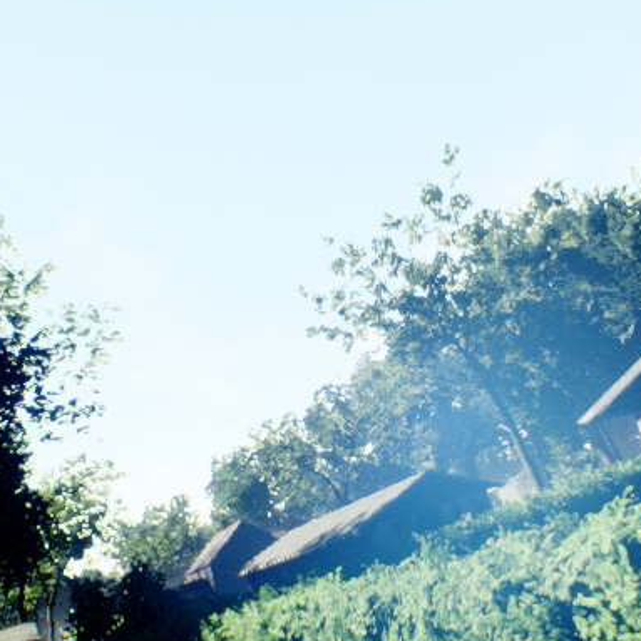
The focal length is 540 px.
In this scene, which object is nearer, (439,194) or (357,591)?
(357,591)

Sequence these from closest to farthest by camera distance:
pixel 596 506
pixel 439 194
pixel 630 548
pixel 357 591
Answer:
1. pixel 630 548
2. pixel 357 591
3. pixel 596 506
4. pixel 439 194

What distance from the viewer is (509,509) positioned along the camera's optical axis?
25.3 m

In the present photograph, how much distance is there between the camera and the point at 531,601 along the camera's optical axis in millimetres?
5438

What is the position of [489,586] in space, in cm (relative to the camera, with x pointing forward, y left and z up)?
(567, -198, -312)

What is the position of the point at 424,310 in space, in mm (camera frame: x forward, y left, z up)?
(36355, -7309, 483)

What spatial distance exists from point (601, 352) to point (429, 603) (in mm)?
66498

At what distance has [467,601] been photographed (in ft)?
19.2

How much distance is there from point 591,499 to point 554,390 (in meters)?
37.0

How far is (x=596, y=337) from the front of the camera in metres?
67.7

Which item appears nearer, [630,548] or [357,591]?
[630,548]

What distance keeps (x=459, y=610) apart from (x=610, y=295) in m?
63.2

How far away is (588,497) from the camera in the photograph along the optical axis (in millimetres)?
28178

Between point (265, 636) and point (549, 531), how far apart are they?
7446 mm

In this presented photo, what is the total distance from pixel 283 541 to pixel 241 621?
34.7m

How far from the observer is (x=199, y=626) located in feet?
47.1

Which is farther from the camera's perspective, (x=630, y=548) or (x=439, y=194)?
(x=439, y=194)

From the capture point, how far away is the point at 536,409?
225 ft

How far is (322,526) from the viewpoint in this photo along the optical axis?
38332mm

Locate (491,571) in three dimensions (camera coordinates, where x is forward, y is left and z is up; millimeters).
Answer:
(5774, -2025, -2982)

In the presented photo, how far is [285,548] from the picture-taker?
39.7 meters

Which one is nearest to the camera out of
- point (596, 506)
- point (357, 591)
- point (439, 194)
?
point (357, 591)

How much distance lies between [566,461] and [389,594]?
68.1 meters
